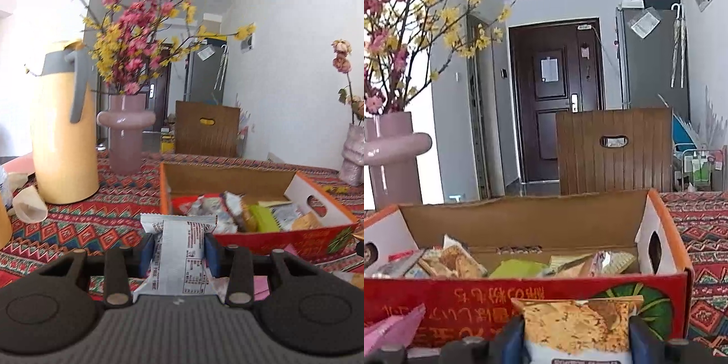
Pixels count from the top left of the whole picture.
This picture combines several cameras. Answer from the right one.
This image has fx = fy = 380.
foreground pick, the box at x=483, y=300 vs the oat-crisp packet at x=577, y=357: The oat-crisp packet
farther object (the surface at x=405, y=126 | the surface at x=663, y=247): The surface at x=405, y=126
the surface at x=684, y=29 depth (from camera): 280.3 cm
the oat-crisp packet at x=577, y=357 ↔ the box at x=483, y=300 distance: 12.5 cm
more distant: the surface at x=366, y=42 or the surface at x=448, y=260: The surface at x=366, y=42
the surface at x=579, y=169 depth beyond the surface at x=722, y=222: 77.0 cm
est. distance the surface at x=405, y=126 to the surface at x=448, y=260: 35.8 cm
